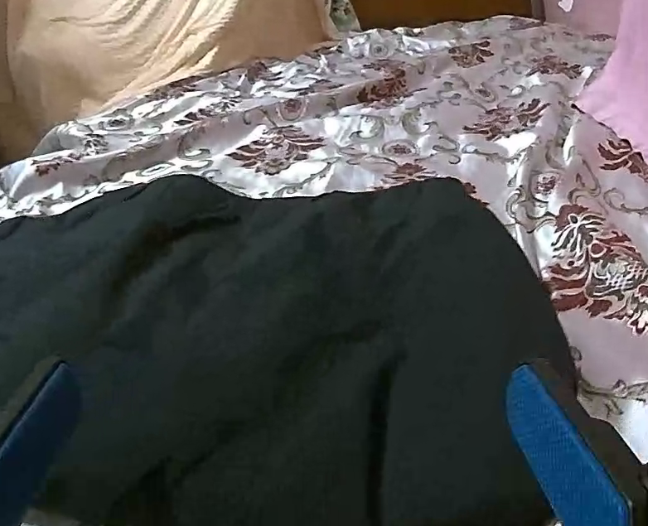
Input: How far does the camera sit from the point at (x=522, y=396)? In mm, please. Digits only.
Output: 110
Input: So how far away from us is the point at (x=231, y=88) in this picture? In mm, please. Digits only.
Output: 1193
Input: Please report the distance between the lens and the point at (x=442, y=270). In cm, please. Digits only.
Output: 31.2
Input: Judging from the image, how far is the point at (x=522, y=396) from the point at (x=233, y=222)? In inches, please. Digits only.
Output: 12.6
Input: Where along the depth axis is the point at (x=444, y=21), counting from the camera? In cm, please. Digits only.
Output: 168.7
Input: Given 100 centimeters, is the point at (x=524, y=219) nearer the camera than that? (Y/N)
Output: Y
